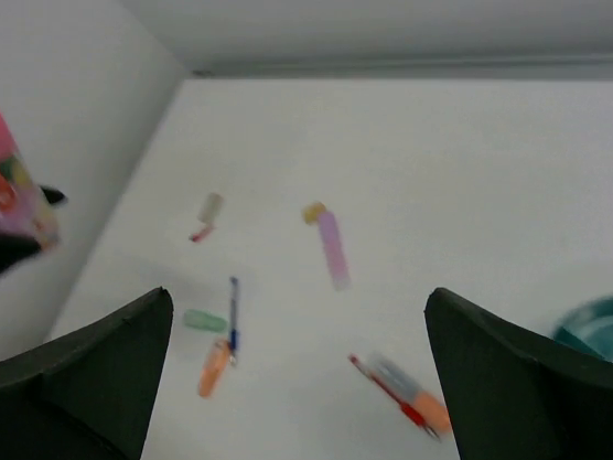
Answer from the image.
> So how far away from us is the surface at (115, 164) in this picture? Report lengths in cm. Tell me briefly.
The estimated depth of the surface at (115, 164) from the camera is 100.3 centimetres.
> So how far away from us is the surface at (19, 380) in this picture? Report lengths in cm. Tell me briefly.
The estimated depth of the surface at (19, 380) from the camera is 7.4 centimetres.
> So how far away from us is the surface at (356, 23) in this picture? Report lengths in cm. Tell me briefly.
The estimated depth of the surface at (356, 23) from the camera is 70.8 centimetres.
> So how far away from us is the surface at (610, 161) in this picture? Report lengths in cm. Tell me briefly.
The estimated depth of the surface at (610, 161) from the camera is 47.9 centimetres.
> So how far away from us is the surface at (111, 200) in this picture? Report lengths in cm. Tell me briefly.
The estimated depth of the surface at (111, 200) from the camera is 101.0 centimetres.
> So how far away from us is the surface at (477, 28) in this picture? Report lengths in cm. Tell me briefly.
The estimated depth of the surface at (477, 28) from the camera is 61.3 centimetres.
